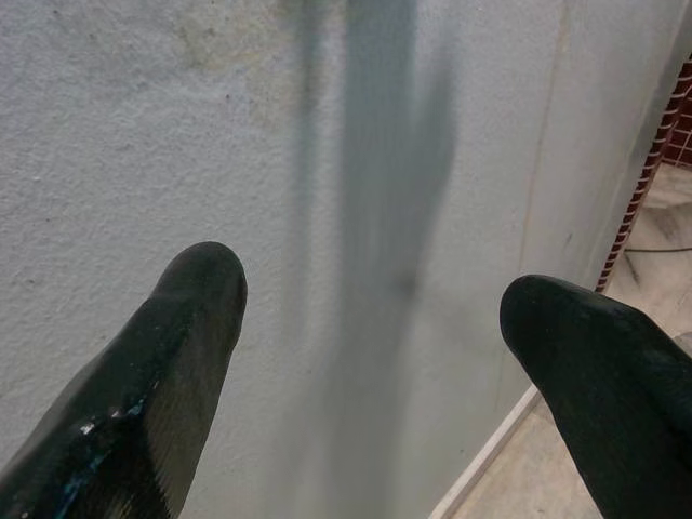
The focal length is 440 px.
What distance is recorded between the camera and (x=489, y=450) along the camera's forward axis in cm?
76.2

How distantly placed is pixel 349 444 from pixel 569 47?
32.7cm

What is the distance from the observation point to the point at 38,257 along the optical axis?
0.421 ft

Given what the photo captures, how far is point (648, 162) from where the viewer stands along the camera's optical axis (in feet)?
2.044

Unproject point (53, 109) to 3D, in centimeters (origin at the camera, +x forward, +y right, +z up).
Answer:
(11.5, -7.8, 4.0)

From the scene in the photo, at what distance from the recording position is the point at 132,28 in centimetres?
11.9

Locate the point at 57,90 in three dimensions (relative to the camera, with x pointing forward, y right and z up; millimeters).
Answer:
(114, -76, 45)

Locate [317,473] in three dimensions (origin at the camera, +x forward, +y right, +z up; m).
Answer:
(0.309, -0.022, -0.149)

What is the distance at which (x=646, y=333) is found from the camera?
6.9 cm

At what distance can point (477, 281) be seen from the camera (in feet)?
1.209

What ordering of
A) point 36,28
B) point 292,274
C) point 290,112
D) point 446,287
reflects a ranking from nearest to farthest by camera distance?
point 36,28 → point 290,112 → point 292,274 → point 446,287

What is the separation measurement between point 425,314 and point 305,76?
206 mm

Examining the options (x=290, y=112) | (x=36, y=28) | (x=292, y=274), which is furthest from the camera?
(x=292, y=274)

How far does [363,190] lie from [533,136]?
183 millimetres

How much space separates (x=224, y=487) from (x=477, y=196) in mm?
237

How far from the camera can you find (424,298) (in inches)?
12.32

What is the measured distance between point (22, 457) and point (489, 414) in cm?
67.7

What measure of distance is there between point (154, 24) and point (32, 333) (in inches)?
3.96

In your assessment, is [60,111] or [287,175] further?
[287,175]

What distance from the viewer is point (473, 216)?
12.30 inches

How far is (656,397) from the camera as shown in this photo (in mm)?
61

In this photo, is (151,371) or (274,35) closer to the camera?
(151,371)
